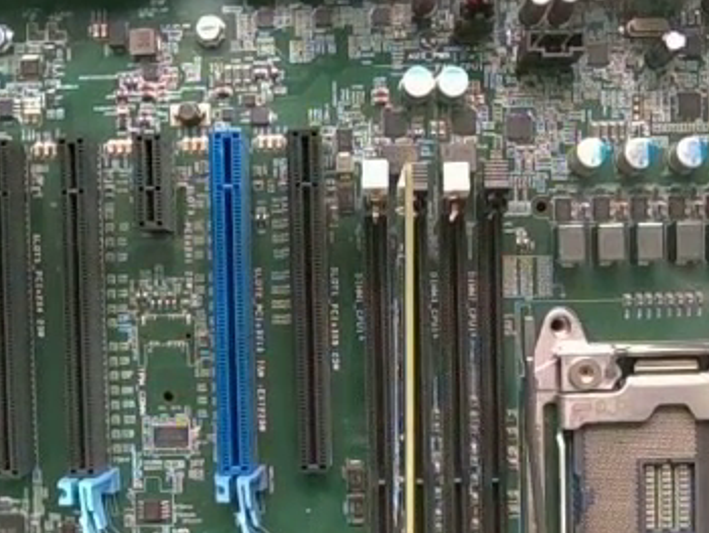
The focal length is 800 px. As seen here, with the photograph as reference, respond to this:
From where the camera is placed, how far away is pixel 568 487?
21.0cm

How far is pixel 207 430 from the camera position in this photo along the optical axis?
21.7 centimetres

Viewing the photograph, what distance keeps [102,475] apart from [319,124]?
0.366 ft

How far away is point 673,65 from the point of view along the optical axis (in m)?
0.218

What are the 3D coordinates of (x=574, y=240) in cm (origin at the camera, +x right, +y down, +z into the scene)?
(5.8, -0.7, 21.2)

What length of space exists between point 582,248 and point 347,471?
87mm

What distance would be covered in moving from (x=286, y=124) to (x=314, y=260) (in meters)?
0.038

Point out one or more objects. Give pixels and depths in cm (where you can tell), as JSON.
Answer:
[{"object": "ram", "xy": [412, 355]}, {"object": "empty processor socket", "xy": [669, 479], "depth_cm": 20.9}, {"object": "motherboard", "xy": [169, 398], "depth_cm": 21.7}, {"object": "pale latches", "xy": [375, 175], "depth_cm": 20.0}]

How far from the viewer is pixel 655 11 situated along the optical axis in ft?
0.719

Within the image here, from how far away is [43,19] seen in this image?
0.736 ft

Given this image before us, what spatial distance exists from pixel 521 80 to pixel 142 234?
11.1cm

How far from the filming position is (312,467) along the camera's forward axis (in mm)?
209

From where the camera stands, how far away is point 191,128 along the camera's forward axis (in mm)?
222

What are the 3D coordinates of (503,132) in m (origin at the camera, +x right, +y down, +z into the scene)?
(0.040, -0.036, 0.218)

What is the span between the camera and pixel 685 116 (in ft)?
0.710
